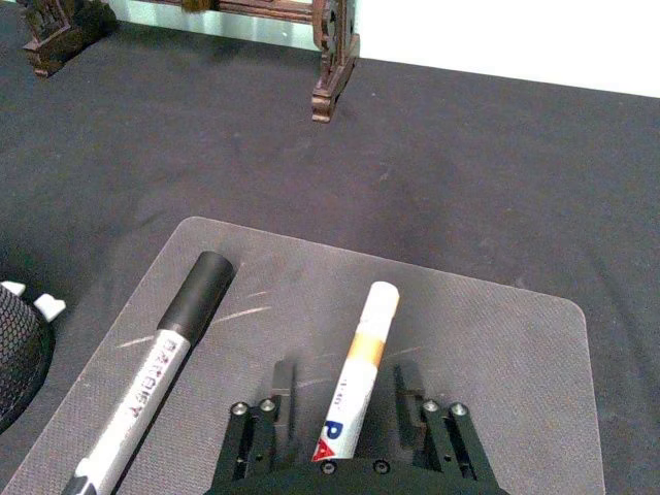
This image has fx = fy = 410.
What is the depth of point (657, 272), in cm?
21.6
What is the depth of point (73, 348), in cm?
19.7
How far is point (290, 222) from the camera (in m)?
0.244
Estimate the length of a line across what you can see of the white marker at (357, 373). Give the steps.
Physical size ≈ 1.4 cm
Endpoints: (342, 369), (374, 379)
Size in the image = √((374 − 342)² + (379 − 369)²) = 34 px
